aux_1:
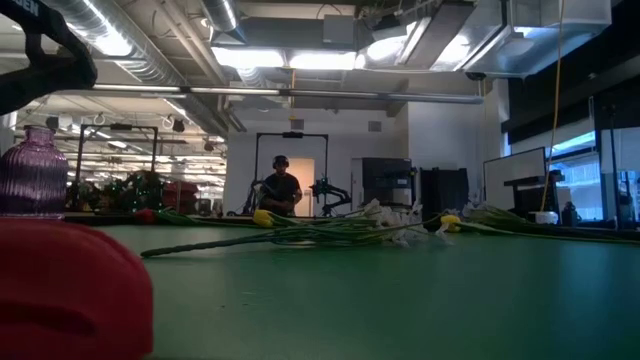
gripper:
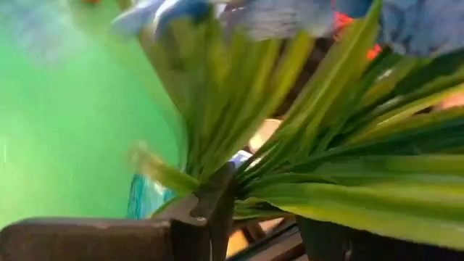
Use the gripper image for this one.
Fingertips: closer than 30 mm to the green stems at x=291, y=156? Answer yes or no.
yes
